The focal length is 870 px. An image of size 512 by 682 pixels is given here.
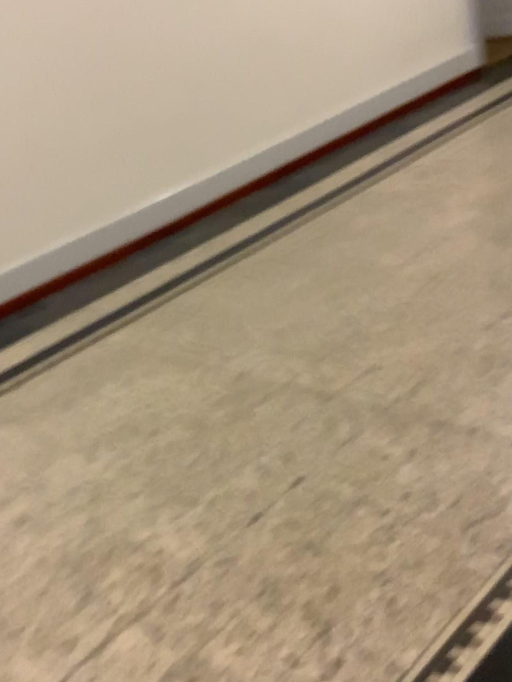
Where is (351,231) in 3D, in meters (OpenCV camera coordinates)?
(0.44, -0.51, 4.08)

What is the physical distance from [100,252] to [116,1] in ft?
4.11

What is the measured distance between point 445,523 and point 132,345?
1.69 m

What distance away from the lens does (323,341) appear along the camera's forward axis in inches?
122

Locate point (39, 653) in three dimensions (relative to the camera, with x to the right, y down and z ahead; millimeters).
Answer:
(-492, 712, 1946)

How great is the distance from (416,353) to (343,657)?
4.28ft

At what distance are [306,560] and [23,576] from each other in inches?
29.5

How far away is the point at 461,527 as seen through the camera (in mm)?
2064

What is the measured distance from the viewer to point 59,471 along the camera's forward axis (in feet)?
8.75

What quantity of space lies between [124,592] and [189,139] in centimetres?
323

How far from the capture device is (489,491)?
217 cm

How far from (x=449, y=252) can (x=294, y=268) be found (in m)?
0.65

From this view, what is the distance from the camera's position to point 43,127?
4.15m

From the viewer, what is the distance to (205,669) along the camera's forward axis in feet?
5.92

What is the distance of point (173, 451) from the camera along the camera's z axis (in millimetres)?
2631

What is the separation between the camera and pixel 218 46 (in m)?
4.81

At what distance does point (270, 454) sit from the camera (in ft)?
8.21

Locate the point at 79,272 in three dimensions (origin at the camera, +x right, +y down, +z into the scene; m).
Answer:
(-0.89, -0.35, 4.39)
